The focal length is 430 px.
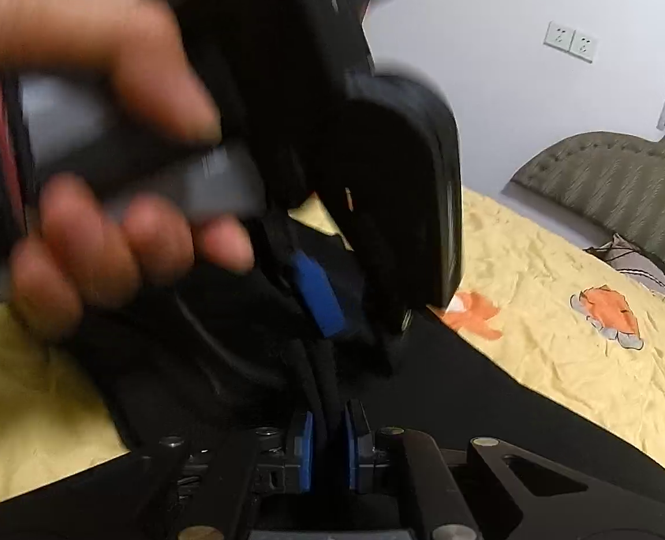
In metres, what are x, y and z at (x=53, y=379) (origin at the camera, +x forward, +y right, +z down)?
(0.149, -0.117, 0.043)

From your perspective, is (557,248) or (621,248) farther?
(621,248)

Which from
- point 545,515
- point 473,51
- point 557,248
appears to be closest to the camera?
point 545,515

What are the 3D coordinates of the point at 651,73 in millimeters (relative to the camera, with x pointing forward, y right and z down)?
(1003, 1016, -667)

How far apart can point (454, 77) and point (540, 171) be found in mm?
439

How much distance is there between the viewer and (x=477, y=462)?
0.266 ft

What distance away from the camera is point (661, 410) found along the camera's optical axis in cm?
24.2

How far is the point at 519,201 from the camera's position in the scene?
1337 mm

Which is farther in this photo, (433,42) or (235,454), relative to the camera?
(433,42)

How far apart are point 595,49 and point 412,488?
1526 millimetres

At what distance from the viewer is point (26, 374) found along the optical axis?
0.477 ft

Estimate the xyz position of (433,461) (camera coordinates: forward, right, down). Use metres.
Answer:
(0.080, 0.021, 0.039)

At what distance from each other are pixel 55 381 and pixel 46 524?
0.125 meters

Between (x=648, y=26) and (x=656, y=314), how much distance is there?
117.3 cm

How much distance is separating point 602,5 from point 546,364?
56.74 inches

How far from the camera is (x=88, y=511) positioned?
0.052m

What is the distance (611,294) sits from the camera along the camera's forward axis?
0.453m

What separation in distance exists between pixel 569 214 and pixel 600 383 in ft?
3.900

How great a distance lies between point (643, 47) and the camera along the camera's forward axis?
992 millimetres

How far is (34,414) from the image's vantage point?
0.430 ft

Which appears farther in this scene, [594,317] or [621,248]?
[621,248]

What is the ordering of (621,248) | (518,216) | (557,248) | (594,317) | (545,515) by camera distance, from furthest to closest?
(621,248)
(518,216)
(557,248)
(594,317)
(545,515)

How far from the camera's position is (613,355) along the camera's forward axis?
0.982 feet
